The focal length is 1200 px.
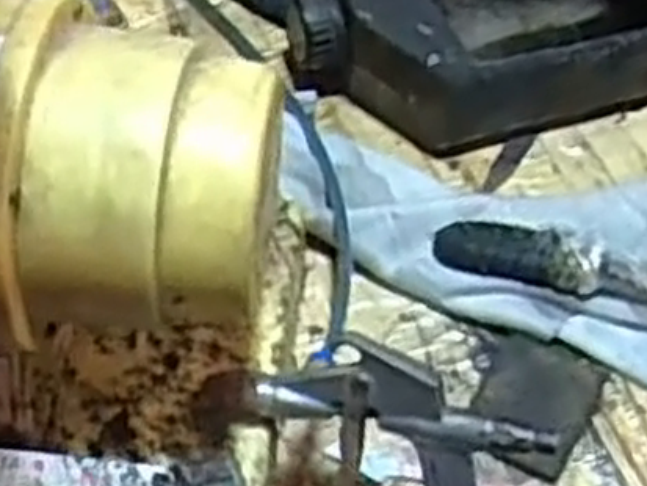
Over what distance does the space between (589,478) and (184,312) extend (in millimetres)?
224

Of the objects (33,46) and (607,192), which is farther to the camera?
(607,192)

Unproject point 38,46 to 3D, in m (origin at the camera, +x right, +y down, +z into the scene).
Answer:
(-0.089, -0.062, 0.369)

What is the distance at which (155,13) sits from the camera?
689mm

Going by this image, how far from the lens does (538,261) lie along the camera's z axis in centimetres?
56.3

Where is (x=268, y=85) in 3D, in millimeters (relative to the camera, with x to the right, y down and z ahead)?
(-18, -51, 387)

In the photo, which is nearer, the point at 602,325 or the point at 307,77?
the point at 602,325

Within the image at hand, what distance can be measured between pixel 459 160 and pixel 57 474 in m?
0.291

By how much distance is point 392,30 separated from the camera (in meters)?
0.601

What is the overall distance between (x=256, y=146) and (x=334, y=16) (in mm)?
264

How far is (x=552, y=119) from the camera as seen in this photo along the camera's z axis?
25.01 inches

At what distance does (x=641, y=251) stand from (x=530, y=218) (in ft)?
0.187

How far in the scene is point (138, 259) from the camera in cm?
37.3

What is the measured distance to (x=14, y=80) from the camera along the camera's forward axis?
0.360 meters

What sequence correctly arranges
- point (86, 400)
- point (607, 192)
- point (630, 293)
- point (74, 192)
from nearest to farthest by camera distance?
point (74, 192) → point (86, 400) → point (630, 293) → point (607, 192)

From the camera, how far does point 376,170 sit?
61.2 cm

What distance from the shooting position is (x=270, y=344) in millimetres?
500

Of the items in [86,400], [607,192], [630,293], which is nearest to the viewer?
[86,400]

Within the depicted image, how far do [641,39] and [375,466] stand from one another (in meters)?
0.256

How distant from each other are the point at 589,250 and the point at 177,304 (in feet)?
0.778

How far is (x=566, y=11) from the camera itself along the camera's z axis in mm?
691

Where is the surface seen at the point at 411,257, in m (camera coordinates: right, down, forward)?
(0.041, 0.007, 0.577)
